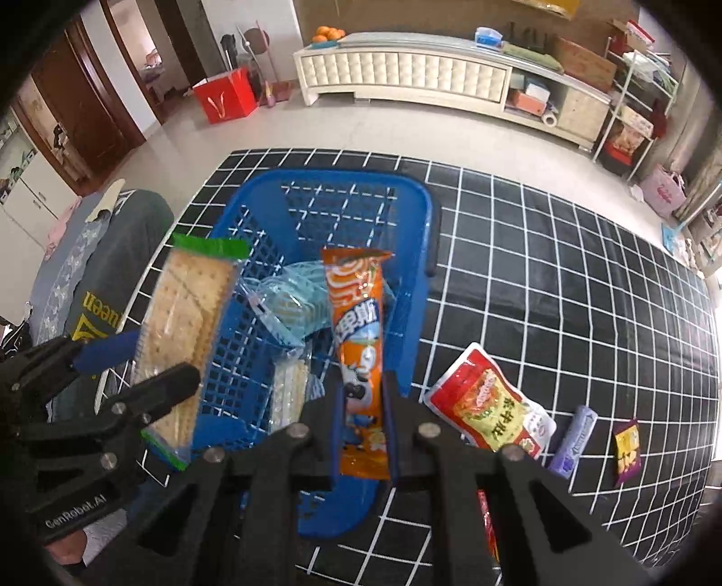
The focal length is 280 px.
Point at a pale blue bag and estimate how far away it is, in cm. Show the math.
Position in the image: (293, 293)
Endpoints: (280, 272), (300, 346)
Size in pixels = √((300 − 280)² + (346 − 272)²) = 77 px
True size ≈ 7.0 cm
Distance from the camera = focal length × true size ÷ size in pixels = 280 × 7.0 ÷ 77 = 25.5 cm
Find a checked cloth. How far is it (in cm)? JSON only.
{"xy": [564, 293], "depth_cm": 27.8}
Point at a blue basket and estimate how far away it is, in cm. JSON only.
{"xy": [424, 212], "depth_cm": 18.7}
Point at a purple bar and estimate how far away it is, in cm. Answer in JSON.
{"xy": [573, 441], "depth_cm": 19.4}
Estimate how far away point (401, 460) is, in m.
0.068
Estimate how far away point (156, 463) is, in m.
0.237
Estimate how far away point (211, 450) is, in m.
0.062
